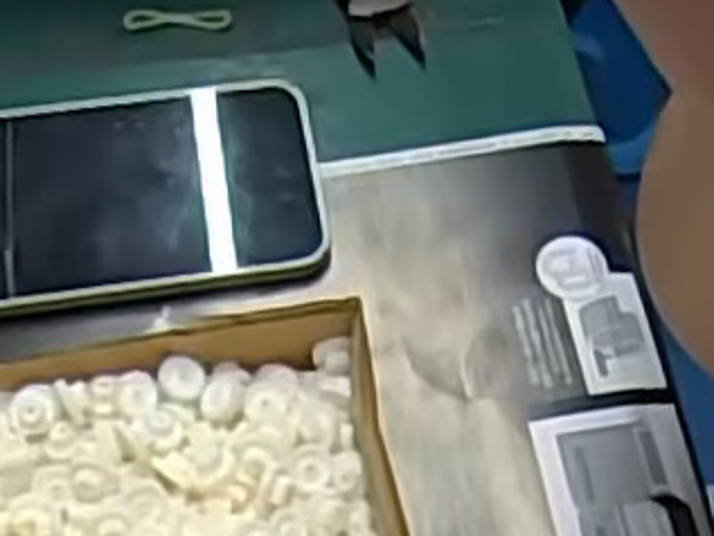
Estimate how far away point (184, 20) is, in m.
0.54
